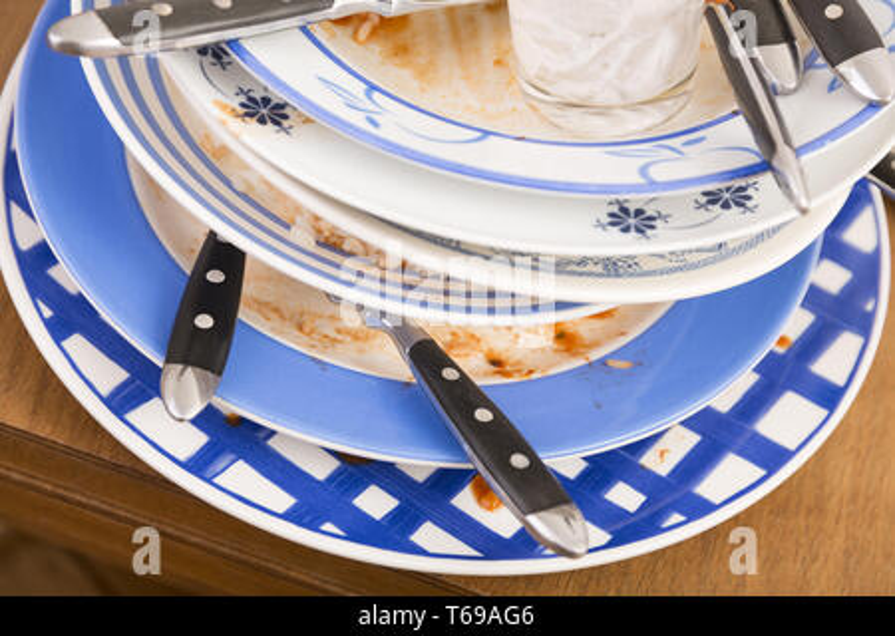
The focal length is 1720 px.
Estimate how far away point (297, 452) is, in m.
0.583
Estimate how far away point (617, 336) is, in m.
0.602
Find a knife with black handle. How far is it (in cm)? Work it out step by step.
Pixel: (488, 438)
Edges: (337, 297), (583, 555)
Apparent size = √((583 − 337)² + (555 − 297)²) = 356 px
Physical size ≈ 11.1 cm
Distance = focal length × physical size / apparent size = 1720 × 11.1 / 356 = 53.6 cm
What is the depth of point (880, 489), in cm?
61.0
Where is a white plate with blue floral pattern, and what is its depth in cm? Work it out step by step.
Pixel: (518, 263)
Edges: (189, 126), (798, 251)
Apparent size = √((798 − 189)² + (251 − 126)²) = 622 px
Physical size ≈ 19.0 cm
Distance = focal length × physical size / apparent size = 1720 × 19.0 / 622 = 52.5 cm
